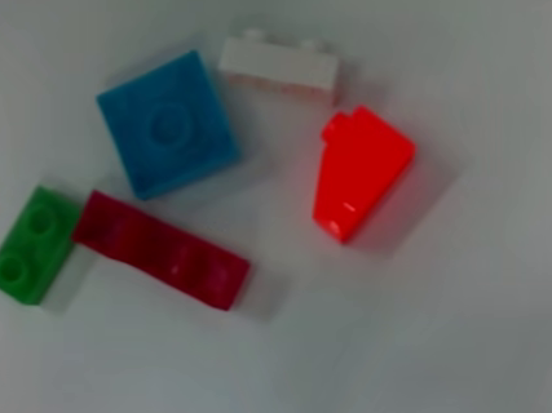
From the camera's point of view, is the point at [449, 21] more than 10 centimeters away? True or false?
true
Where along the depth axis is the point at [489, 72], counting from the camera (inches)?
9
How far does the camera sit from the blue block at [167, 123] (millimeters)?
218
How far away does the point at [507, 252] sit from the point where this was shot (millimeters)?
214
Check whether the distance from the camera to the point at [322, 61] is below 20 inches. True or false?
true
